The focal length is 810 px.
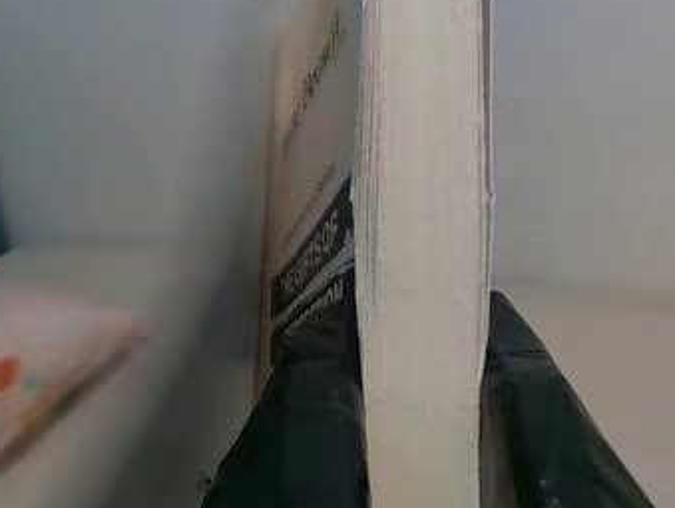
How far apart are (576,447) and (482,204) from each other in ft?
0.080

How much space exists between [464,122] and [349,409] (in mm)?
31

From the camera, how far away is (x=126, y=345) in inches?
36.22

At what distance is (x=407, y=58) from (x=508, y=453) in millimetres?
40

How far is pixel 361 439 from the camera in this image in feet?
0.224

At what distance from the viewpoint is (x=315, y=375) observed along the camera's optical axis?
0.073 metres

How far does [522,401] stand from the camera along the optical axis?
0.232 feet

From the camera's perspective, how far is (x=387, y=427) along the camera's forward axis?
0.073 metres

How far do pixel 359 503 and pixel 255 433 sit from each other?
11 millimetres

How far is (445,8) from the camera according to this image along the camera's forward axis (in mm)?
84

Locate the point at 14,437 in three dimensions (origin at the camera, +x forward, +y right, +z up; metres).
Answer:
(0.785, -0.316, -0.179)

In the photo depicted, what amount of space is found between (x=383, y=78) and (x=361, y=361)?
29mm

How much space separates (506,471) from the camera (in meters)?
0.068

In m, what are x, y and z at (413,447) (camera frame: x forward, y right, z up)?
(0.073, 0.007, -0.017)

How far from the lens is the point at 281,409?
6.9cm

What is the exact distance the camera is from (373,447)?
2.83 inches

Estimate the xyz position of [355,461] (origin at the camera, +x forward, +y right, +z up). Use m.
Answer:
(0.065, 0.001, -0.017)
